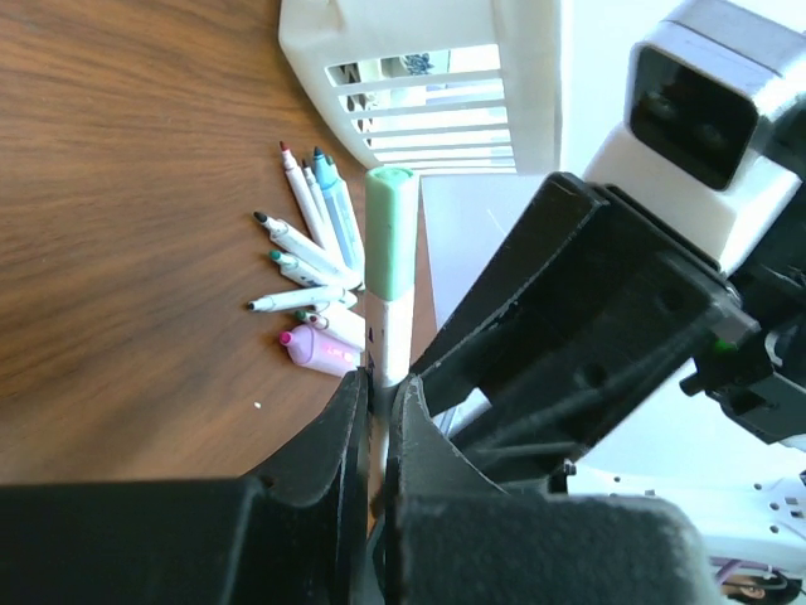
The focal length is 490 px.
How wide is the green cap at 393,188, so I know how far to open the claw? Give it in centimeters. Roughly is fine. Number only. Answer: 1
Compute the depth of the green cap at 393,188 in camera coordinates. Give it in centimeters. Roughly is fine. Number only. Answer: 11
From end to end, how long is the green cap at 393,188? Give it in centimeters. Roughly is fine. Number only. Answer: 3
